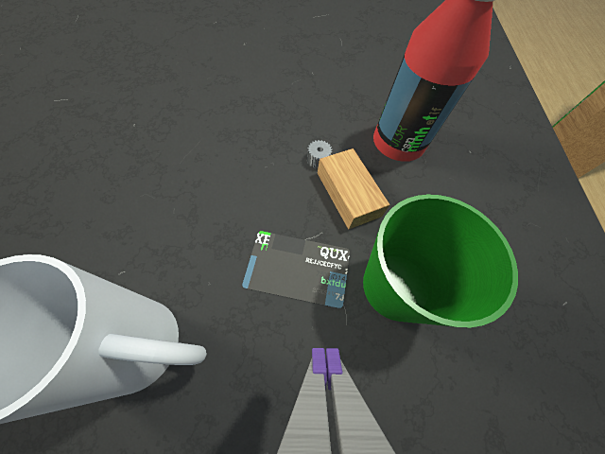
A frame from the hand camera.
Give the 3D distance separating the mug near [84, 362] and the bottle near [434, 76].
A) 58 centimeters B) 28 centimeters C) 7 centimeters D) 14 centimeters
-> B) 28 centimeters
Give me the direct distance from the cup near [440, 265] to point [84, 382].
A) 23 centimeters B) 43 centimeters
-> A) 23 centimeters
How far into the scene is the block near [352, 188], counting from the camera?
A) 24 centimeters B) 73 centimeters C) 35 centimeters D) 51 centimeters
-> A) 24 centimeters
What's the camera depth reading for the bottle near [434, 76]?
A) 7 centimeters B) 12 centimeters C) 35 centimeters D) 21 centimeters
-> D) 21 centimeters
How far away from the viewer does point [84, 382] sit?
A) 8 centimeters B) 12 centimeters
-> B) 12 centimeters
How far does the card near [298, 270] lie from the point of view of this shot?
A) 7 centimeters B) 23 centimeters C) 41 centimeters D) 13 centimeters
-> B) 23 centimeters
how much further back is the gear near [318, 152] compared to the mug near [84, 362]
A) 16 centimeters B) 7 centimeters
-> A) 16 centimeters
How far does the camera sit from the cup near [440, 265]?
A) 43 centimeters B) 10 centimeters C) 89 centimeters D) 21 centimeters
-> D) 21 centimeters
